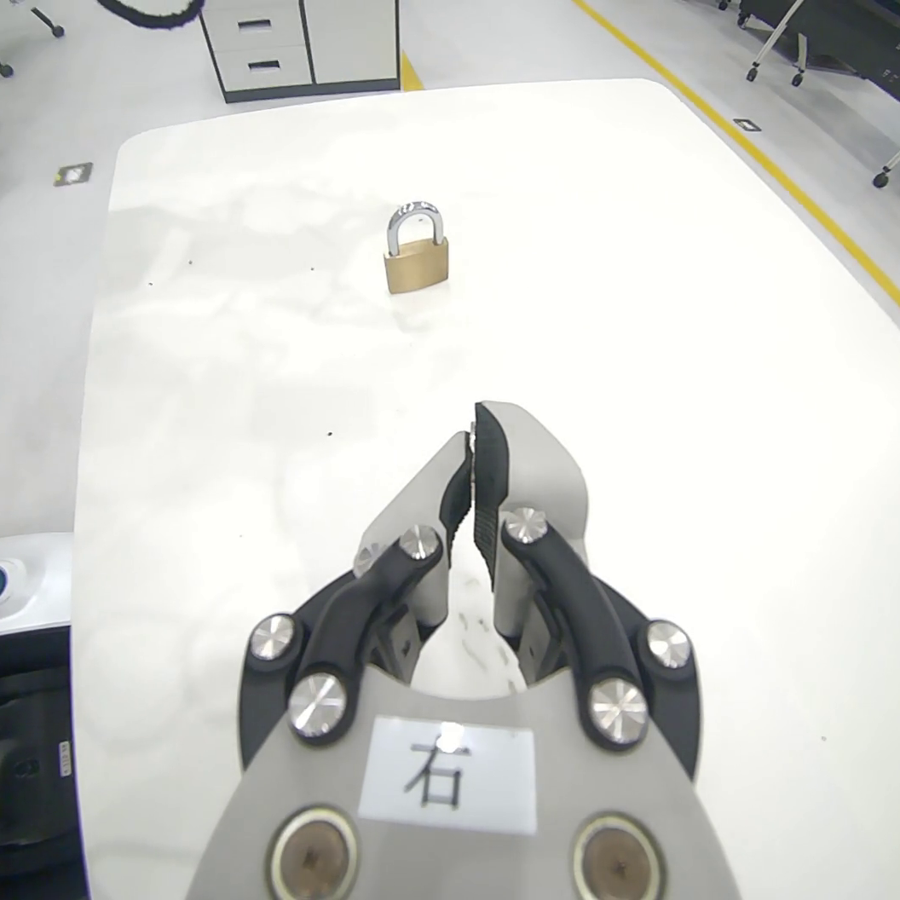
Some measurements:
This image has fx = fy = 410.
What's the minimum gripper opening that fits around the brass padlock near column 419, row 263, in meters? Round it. 0.04
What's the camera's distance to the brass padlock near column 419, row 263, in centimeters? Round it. 28
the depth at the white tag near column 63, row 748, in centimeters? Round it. 46
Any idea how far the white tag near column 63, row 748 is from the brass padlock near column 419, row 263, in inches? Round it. 29
